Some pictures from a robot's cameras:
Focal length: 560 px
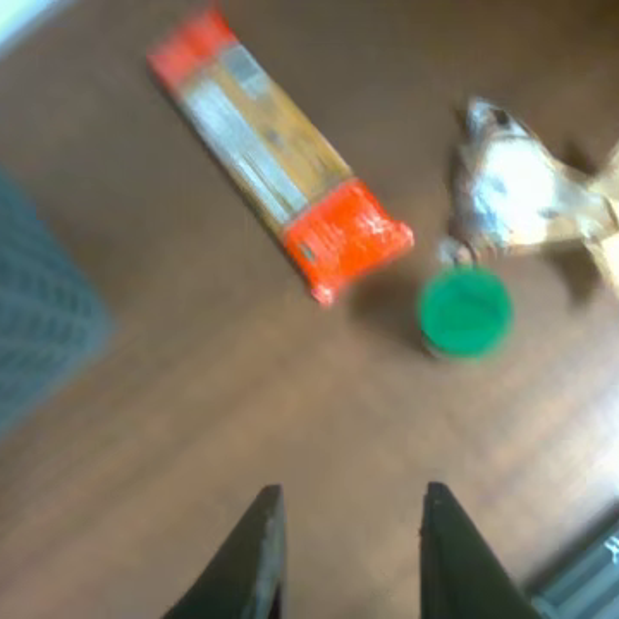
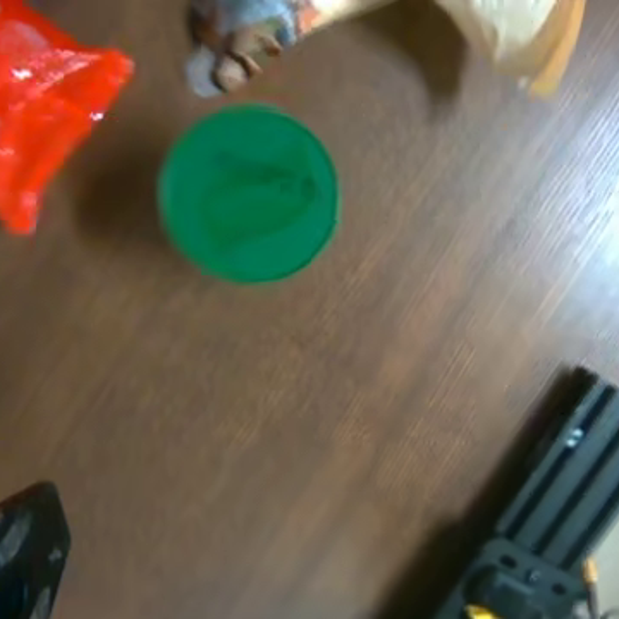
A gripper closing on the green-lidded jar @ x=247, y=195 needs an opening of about 6.4 cm.
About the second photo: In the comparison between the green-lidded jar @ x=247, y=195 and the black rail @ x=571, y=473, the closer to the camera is the green-lidded jar.
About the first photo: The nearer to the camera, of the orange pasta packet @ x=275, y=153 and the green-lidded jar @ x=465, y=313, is the green-lidded jar.
